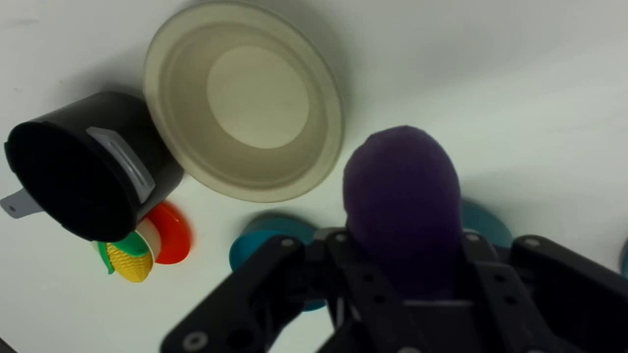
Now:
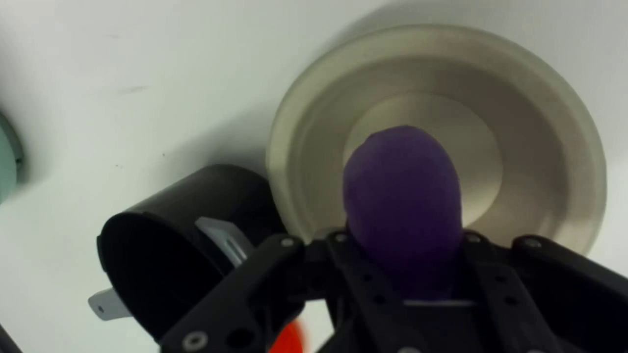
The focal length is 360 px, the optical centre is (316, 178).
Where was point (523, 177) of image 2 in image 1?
[314, 108]
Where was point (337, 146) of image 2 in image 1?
[201, 81]
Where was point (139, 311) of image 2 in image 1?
[49, 205]
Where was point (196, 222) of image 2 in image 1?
[86, 130]
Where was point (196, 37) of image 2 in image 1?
out of view
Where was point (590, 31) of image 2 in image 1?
[349, 15]
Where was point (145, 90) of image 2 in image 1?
[39, 23]
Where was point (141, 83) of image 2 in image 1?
[34, 15]
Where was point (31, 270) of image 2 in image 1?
out of view
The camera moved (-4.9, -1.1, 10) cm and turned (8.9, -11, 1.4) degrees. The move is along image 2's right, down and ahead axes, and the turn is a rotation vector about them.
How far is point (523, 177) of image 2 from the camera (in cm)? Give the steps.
Same point in image 1: (314, 108)
Lens distortion: small
Corrected for the turn = (314, 108) rotated by (-8.9, 11, -1.4) degrees = (382, 163)
Disparity in x = 382 - 523 = -141 px
Pixels from centre = 382 - 316 = 66 px
Depth = (focal length * move right - pixels from centre * move ahead) / disparity = (360 * (-4.9) - 66 * 10) / (-141) = (-1764 - 660) / (-141) = -2424 / (-141) = 17.2 cm
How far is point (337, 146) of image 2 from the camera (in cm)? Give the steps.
Same point in image 1: (201, 81)
Lens distortion: small
Corrected for the turn = (201, 81) rotated by (-8.9, 11, -1.4) degrees = (274, 144)
Disparity in x = 274 - 337 = -63 px
Pixels from centre = 274 - 316 = -42 px
Depth = (focal length * move right - pixels from centre * move ahead) / disparity = (360 * (-4.9) - (-42) * 10) / (-63) = (-1764 - (-420)) / (-63) = -1344 / (-63) = 21.3 cm
